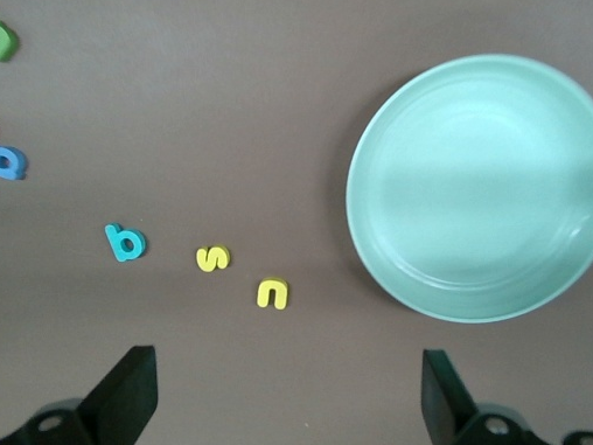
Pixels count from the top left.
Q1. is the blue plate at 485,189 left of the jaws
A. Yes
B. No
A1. B.

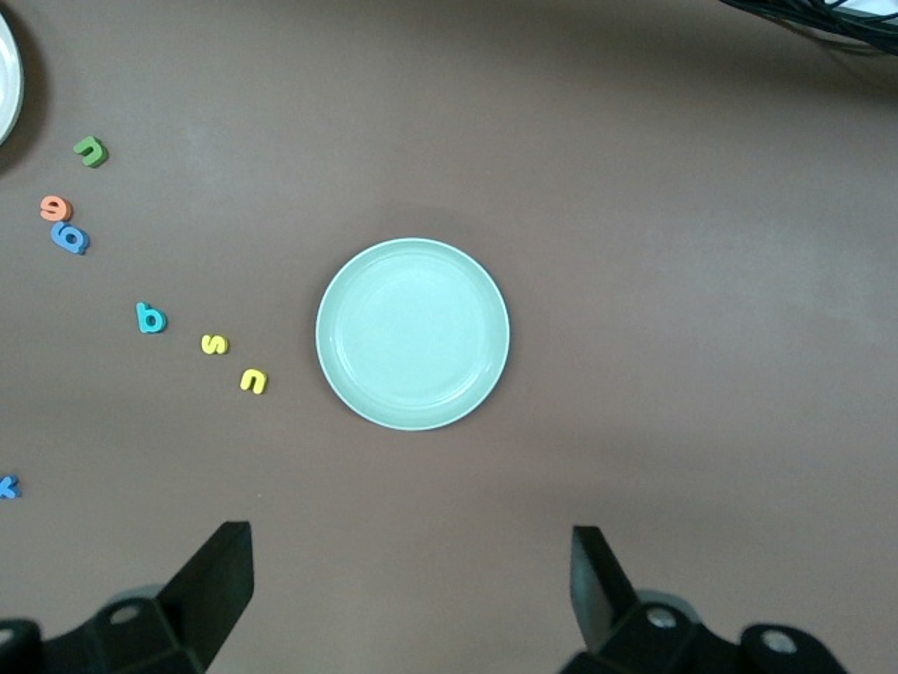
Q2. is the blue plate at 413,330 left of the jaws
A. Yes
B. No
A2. A.

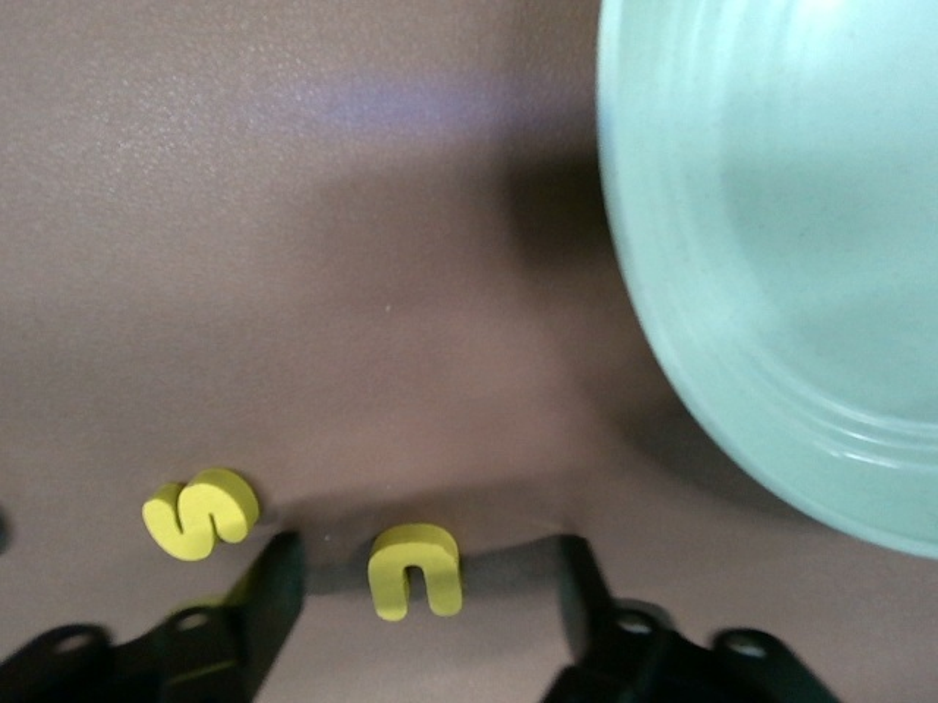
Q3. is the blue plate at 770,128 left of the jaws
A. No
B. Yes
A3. A.

